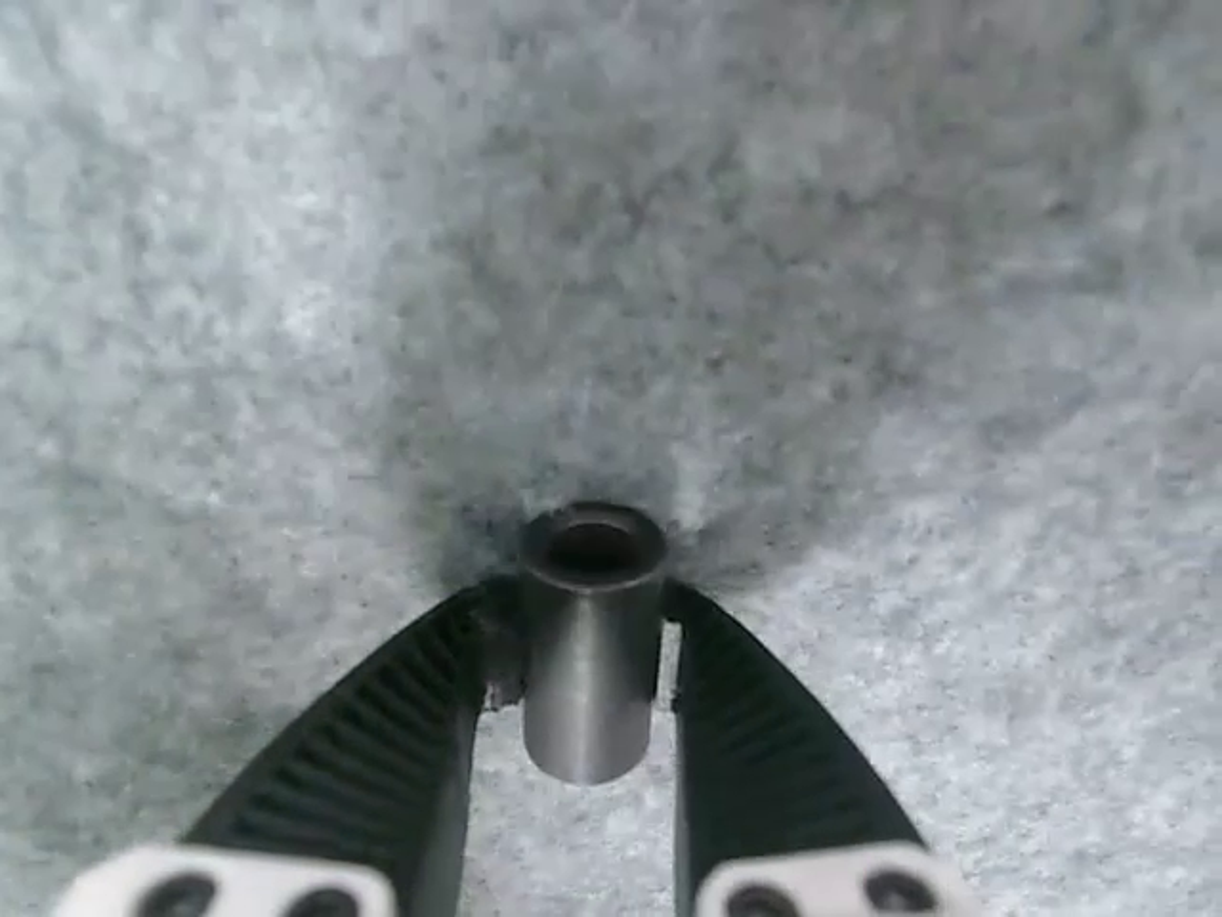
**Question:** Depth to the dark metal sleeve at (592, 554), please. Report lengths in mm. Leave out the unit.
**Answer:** 115

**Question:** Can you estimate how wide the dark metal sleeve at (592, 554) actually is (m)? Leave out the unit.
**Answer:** 0.018

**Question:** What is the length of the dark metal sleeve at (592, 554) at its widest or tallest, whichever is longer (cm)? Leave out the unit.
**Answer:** 3.9

